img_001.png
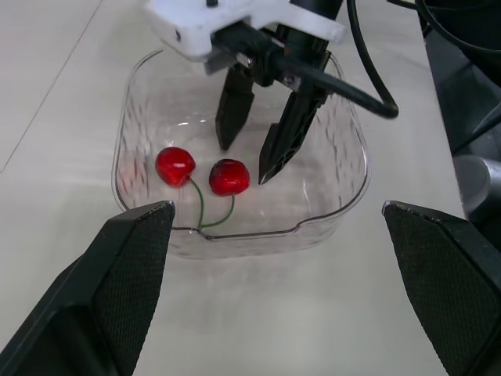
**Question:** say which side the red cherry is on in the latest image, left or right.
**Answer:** left

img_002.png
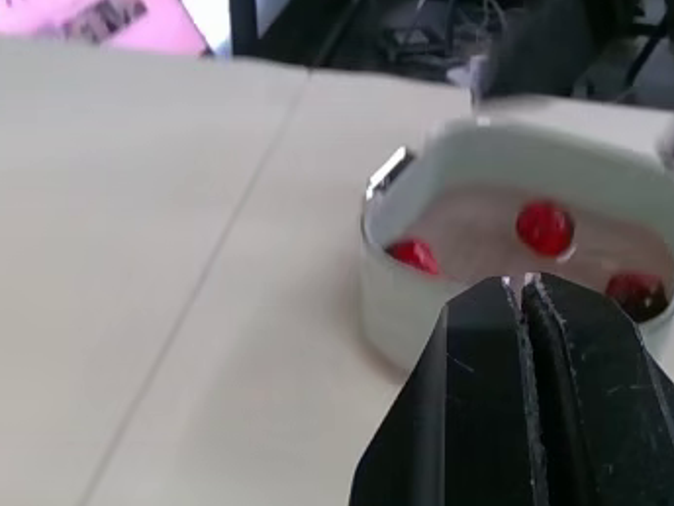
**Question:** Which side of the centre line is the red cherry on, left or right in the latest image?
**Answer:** right

